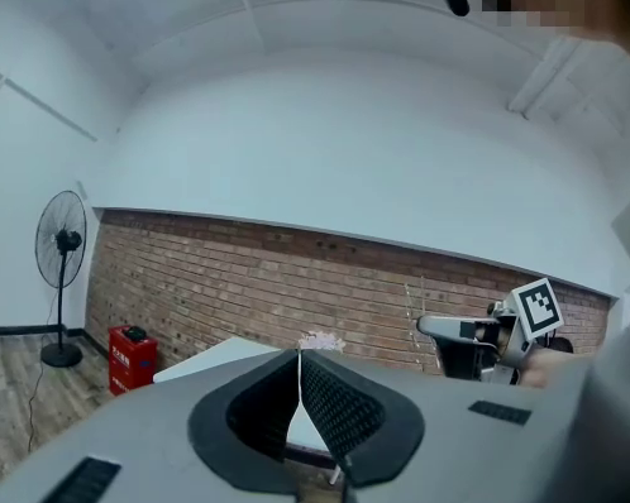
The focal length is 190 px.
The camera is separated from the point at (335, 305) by 100cm.
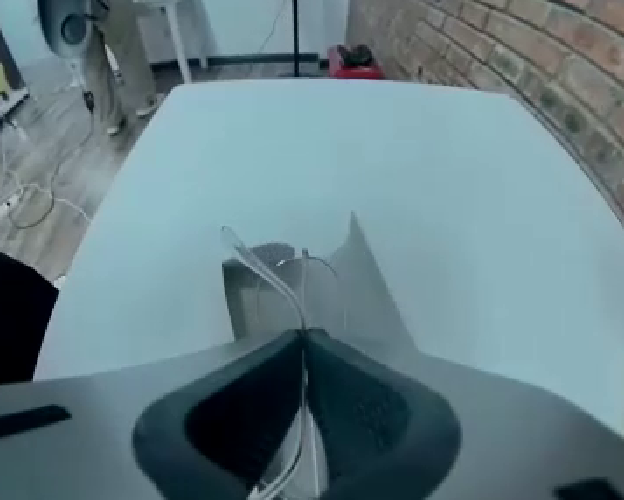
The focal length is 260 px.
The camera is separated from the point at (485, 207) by 23cm.
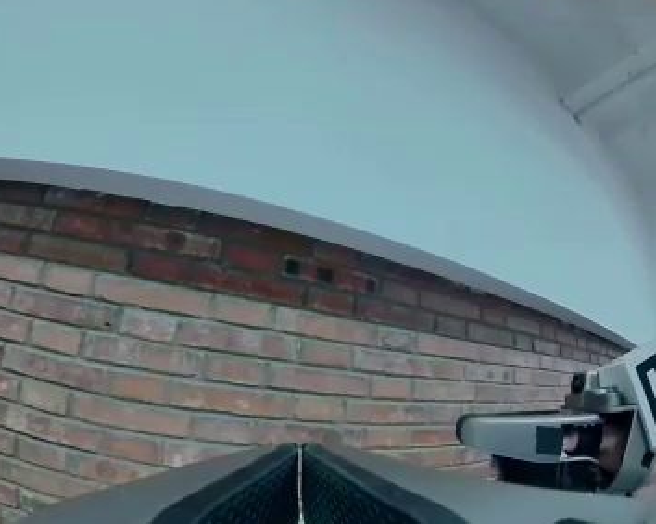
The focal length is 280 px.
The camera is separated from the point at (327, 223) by 51cm.
